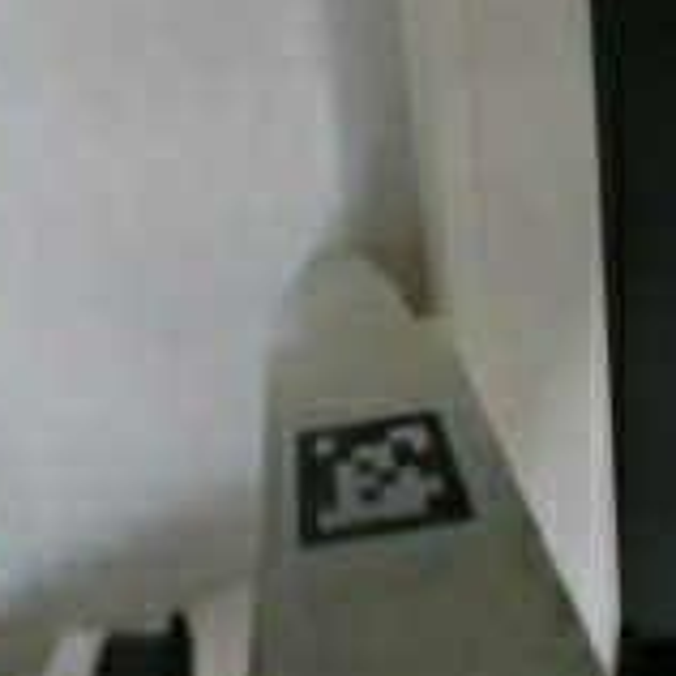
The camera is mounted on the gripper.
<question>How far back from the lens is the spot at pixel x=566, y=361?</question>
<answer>roughly 0.119 metres</answer>
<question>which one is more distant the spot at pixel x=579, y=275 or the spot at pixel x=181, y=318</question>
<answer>the spot at pixel x=181, y=318</answer>
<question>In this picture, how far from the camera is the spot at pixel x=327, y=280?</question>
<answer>roughly 0.134 metres</answer>
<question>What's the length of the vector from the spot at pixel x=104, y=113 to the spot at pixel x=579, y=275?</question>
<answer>roughly 0.089 metres</answer>
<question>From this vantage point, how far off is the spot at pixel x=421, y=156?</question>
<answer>roughly 0.134 metres</answer>
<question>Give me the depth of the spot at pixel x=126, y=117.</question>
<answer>roughly 0.130 metres</answer>
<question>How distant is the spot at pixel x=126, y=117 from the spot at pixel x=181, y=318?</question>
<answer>roughly 0.024 metres</answer>
